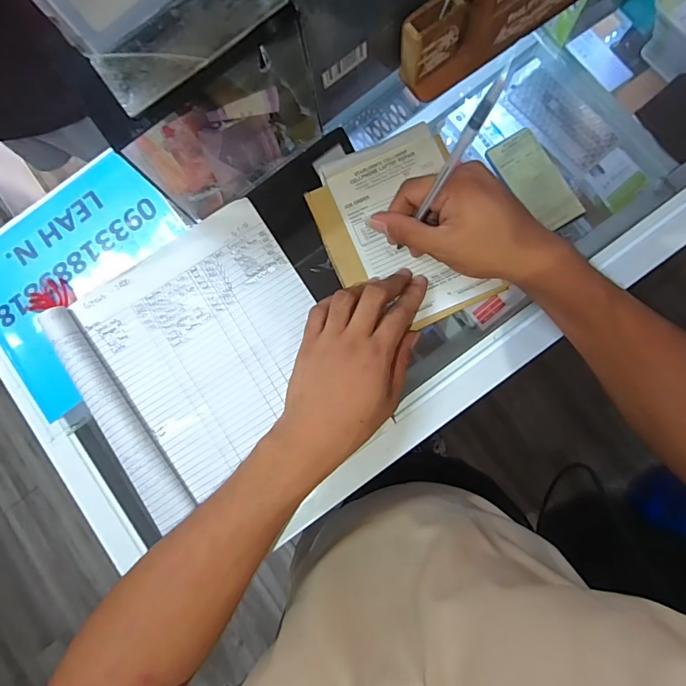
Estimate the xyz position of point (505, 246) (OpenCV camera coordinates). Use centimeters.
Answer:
(12.1, -7.2, 31.7)

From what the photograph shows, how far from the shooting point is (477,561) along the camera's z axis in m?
0.318

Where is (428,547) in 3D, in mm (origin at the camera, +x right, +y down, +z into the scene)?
(67, 159, 331)

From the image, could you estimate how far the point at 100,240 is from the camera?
16.33 inches

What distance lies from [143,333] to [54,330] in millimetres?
71

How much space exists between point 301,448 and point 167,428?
142 millimetres

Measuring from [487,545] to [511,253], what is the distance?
0.785ft

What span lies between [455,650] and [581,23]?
89.8cm

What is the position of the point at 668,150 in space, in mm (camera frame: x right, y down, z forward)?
(473, -280, 618)

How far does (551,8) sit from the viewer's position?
389mm

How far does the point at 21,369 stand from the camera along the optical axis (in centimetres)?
40.9

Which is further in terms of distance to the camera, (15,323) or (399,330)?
(15,323)

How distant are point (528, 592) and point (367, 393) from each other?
6.30 inches

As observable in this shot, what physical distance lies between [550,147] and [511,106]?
88 mm

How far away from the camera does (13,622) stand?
1.589m

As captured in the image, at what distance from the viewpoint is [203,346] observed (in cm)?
38.7

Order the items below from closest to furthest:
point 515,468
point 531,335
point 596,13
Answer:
1. point 531,335
2. point 596,13
3. point 515,468

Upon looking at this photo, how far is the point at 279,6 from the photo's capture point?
0.276 m

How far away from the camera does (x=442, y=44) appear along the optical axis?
366 millimetres

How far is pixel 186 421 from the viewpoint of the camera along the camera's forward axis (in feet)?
1.249

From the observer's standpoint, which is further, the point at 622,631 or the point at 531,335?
the point at 531,335

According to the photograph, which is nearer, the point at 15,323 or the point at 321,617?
the point at 321,617

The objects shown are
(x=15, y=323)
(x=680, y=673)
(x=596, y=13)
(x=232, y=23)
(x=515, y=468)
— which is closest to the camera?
(x=680, y=673)
